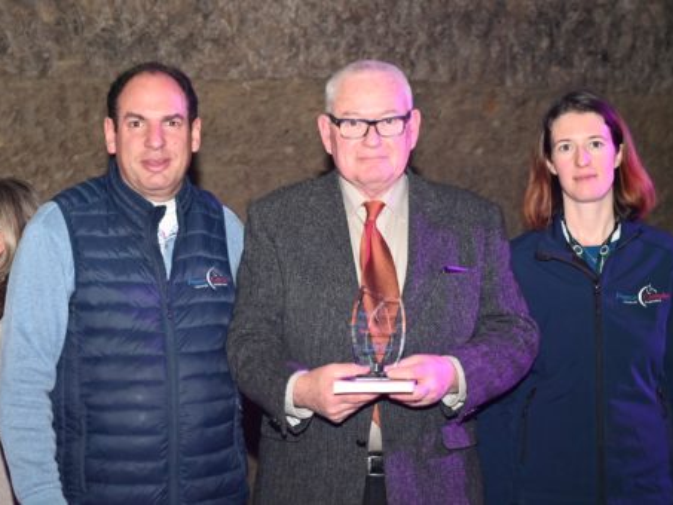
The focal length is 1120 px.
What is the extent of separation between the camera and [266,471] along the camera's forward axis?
2.83m

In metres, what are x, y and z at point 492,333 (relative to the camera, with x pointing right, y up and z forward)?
(0.39, -0.20, 2.82)

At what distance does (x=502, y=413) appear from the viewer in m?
3.24

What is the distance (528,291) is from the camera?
10.7ft

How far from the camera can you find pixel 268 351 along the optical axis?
2751 mm

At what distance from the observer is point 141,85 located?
2.97m

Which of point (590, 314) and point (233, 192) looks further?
point (233, 192)

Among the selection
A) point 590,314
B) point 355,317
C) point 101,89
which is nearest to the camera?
point 355,317

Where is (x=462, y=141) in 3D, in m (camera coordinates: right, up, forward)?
(0.61, 0.53, 5.43)

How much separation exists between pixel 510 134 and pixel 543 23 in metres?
0.56

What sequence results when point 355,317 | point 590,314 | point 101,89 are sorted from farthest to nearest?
1. point 101,89
2. point 590,314
3. point 355,317

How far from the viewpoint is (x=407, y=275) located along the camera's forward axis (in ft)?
9.17

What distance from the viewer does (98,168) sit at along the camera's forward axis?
4994 mm

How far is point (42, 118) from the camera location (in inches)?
194

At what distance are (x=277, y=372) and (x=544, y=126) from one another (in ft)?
4.18

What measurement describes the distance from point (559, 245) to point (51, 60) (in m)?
2.64

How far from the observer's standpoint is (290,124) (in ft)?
17.1

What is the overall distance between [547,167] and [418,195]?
2.26ft

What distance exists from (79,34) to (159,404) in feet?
8.53

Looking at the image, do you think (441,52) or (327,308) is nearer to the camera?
(327,308)

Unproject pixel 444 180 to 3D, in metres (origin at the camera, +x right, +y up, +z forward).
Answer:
(0.52, 0.35, 5.42)

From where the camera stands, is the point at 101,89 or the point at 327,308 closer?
the point at 327,308

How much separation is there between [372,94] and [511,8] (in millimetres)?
2865
